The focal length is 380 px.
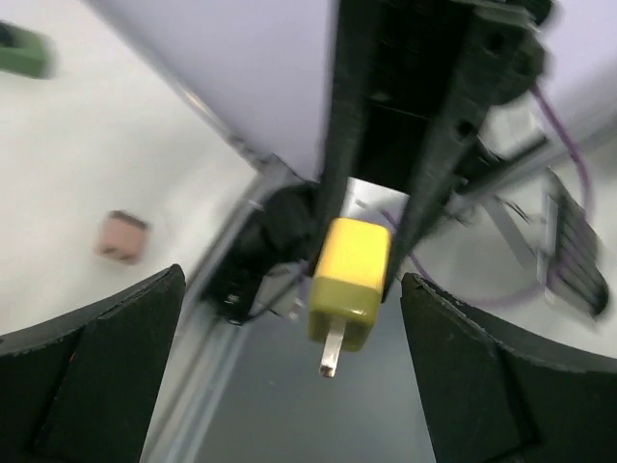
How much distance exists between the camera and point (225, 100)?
2.315ft

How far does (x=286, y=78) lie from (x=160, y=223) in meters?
0.36

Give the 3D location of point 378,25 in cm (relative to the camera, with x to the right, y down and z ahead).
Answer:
(2.9, -8.6, 15.4)

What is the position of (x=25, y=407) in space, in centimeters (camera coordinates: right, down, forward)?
(-5.0, 3.1, 6.6)

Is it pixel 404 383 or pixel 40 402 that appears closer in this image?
pixel 40 402

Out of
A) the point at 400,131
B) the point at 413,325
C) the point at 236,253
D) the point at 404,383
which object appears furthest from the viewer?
the point at 404,383

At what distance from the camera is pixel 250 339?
0.48 meters

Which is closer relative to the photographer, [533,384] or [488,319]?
[533,384]

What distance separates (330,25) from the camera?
1.969 feet

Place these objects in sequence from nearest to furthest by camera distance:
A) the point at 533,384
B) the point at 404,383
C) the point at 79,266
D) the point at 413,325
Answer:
the point at 533,384, the point at 413,325, the point at 79,266, the point at 404,383

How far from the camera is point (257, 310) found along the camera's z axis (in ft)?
1.63

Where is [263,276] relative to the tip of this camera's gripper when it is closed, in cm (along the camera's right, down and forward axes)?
(-5.4, 4.1, 37.5)

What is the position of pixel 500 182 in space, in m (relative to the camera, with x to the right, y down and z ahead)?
(0.262, -0.069, 0.506)

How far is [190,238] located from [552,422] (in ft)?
1.55

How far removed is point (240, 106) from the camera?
2.318ft

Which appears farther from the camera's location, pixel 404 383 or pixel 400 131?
pixel 404 383

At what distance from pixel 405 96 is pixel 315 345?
45.9 centimetres

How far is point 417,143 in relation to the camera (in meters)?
0.16

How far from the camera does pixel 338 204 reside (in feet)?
0.56

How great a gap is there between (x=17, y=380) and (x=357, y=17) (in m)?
0.16

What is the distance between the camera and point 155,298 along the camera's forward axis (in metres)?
0.12

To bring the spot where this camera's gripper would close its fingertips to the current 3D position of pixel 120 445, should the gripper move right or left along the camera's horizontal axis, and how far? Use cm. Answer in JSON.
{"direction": "left", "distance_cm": 4.4}

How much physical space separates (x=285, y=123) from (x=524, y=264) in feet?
1.83

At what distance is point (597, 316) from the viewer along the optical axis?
643 mm

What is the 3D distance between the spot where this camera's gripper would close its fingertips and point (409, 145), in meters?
0.08

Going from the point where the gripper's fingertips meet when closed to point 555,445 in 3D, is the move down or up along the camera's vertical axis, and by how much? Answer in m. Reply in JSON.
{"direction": "down", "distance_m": 0.017}

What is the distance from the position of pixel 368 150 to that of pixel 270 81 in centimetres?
56.0
